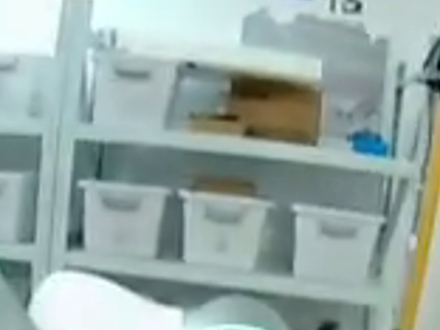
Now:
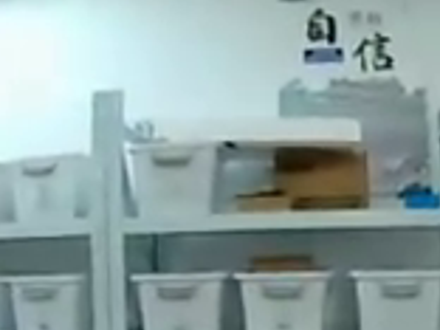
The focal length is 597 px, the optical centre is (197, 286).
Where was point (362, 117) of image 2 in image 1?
[324, 56]
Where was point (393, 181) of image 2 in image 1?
[344, 123]
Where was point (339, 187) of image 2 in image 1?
[291, 120]
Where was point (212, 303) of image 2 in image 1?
[155, 217]
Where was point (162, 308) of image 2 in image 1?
[104, 216]
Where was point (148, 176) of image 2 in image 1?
[106, 85]
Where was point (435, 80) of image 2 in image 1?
[401, 32]
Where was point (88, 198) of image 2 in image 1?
[44, 100]
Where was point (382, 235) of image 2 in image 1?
[326, 174]
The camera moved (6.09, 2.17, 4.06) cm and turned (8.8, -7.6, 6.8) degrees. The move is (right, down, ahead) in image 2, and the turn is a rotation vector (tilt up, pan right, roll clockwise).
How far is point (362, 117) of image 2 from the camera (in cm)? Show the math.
Same point in image 1: (324, 56)
Lens distortion: too large to triangulate
Depth by eye ≈ 221.2 cm
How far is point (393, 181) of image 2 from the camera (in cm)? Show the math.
Same point in image 1: (344, 123)
Lens distortion: too large to triangulate
Depth by eye ≈ 219.6 cm
